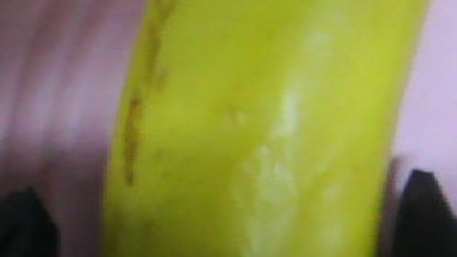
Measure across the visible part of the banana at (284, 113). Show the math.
True size ≈ 3.6 cm
Endpoints: (125, 88), (393, 131)
Apparent size = √((393 - 125)² + (131 - 88)²) = 271 px
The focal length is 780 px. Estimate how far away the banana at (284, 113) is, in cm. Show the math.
Depth = focal length × true size / apparent size = 780 × 3.6 / 271 = 10.4 cm
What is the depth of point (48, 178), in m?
0.128
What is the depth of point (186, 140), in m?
0.096
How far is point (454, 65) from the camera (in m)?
0.142
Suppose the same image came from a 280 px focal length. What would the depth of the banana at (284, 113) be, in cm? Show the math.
Depth = focal length × true size / apparent size = 280 × 3.6 / 271 = 3.7 cm
